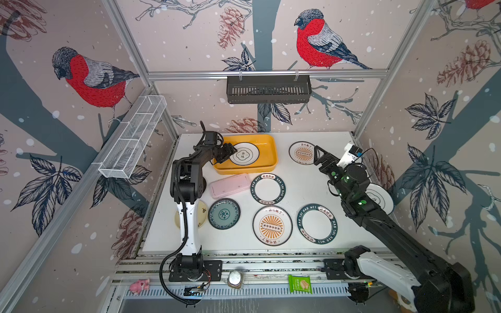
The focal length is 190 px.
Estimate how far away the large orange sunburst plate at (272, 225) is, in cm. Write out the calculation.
Edges: (252, 225), (292, 225)
True size ≈ 17.9 cm
Size in pixels = 292 - 252 = 40 px
Depth = focal length · true size / size in pixels = 190 · 17.9 / 40 = 85.0 cm
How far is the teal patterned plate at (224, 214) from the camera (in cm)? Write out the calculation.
Edges: (224, 197), (224, 230)
True size ≈ 14.8 cm
Size in pixels = 230 - 197 = 33 px
Depth = focal length · true size / size in pixels = 190 · 14.8 / 33 = 85.2 cm
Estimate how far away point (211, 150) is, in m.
0.81
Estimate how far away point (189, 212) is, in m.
0.62
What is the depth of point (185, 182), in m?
0.62
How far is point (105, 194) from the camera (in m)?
0.71
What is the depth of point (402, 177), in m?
0.87
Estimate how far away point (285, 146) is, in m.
1.15
